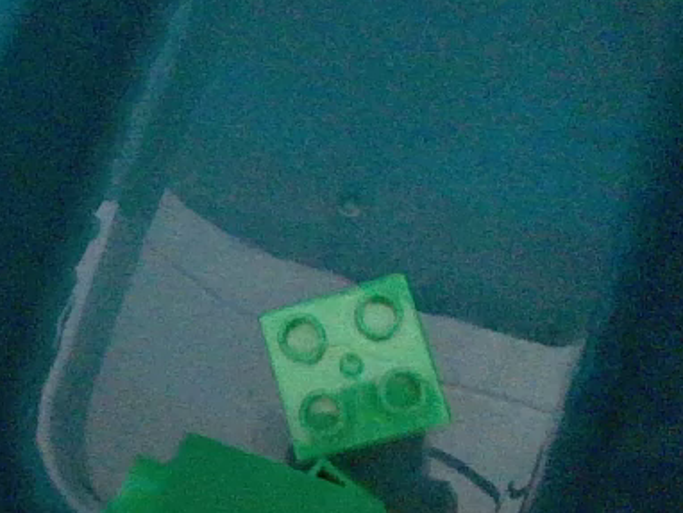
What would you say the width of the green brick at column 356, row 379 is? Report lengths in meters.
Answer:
about 0.031 meters
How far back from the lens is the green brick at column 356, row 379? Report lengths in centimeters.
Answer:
about 14.0 centimeters
